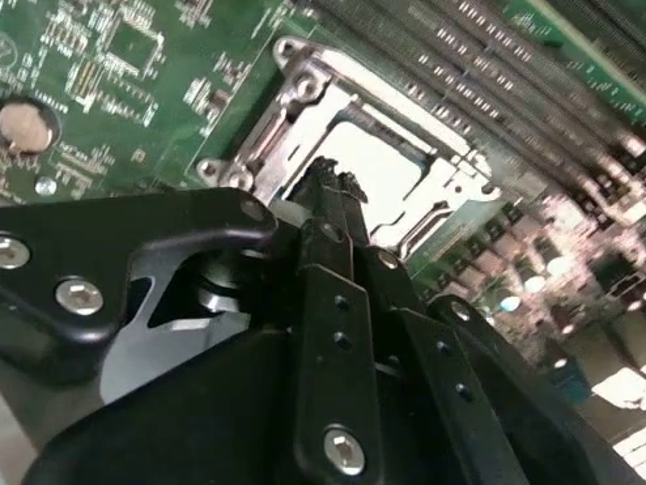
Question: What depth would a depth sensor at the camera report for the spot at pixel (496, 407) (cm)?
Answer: Approximately 10.1 cm.

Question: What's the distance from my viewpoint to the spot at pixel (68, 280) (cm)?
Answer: Approximately 7.0 cm.

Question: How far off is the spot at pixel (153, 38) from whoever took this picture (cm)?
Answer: Approximately 17.3 cm.

